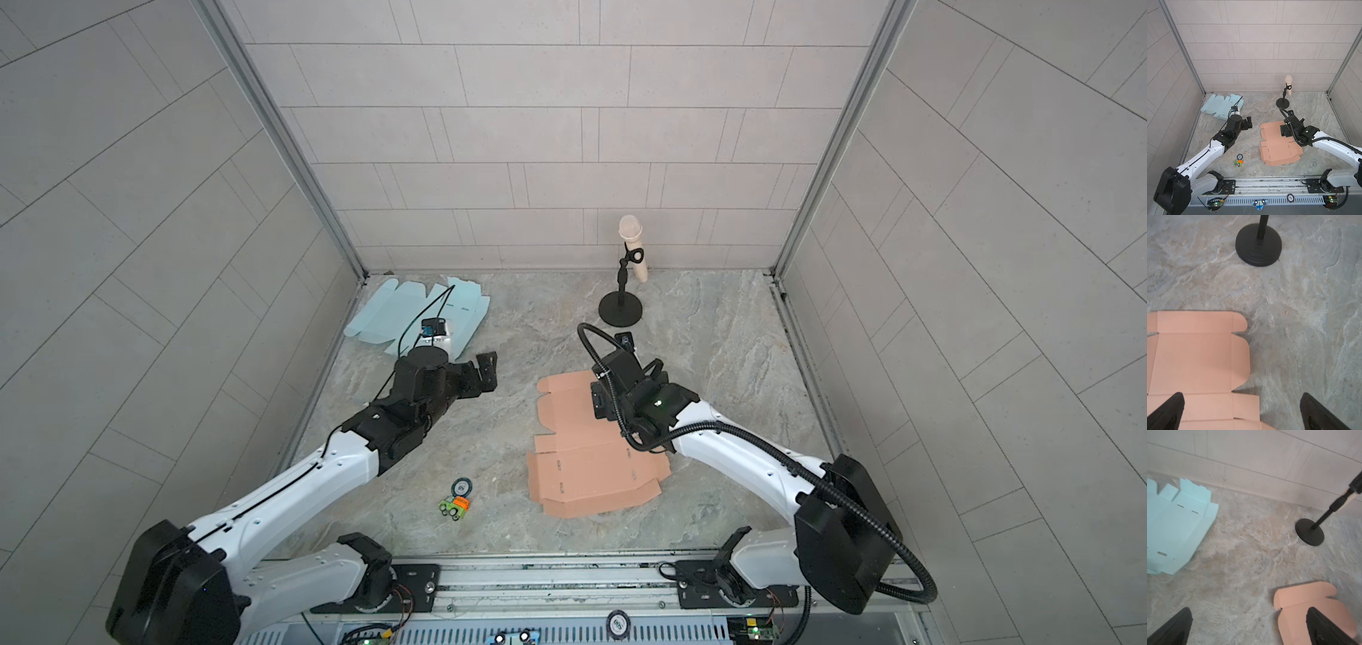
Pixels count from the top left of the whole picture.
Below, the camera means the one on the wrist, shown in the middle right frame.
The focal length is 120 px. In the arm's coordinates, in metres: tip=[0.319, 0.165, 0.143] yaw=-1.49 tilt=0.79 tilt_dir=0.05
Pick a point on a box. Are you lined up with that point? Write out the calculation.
Box: at (1193, 360)
Spot straight below the gripper: (1235, 385)
Gap right in the picture ≈ -0.080 m
Gap up in the picture ≈ 0.042 m
Picture right, in the arm's axes = (cos(yaw), sin(yaw)) = (cos(-1.49), sin(-1.49)) = (0.081, -0.997)
Picture up, in the arm's axes = (-sin(yaw), cos(yaw)) = (0.997, 0.081)
Move = gap right × picture right + gap up × picture up = -0.080 × (0.081, -0.997) + 0.042 × (0.997, 0.081) = (0.035, 0.083) m
Target = tip + move = (0.319, 0.165) + (0.035, 0.083) = (0.354, 0.248) m
Length of the move = √(0.035² + 0.083²) = 0.090 m
Lined up (within 0.02 m)? 0.090 ≥ 0.02, so no
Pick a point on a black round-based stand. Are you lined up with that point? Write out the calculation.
Black round-based stand: at (1258, 244)
Spot straight below the gripper: (1235, 385)
Gap right in the picture ≈ 0.050 m
Gap up in the picture ≈ 0.289 m
Picture right, in the arm's axes = (cos(yaw), sin(yaw)) = (cos(-1.49), sin(-1.49)) = (0.081, -0.997)
Picture up, in the arm's axes = (-sin(yaw), cos(yaw)) = (0.997, 0.081)
Move = gap right × picture right + gap up × picture up = 0.050 × (0.081, -0.997) + 0.289 × (0.997, 0.081) = (0.292, -0.026) m
Target = tip + move = (0.319, 0.165) + (0.292, -0.026) = (0.611, 0.139) m
Length of the move = √(0.292² + (-0.026)²) = 0.293 m
Lined up (within 0.02 m)? 0.293 ≥ 0.02, so no
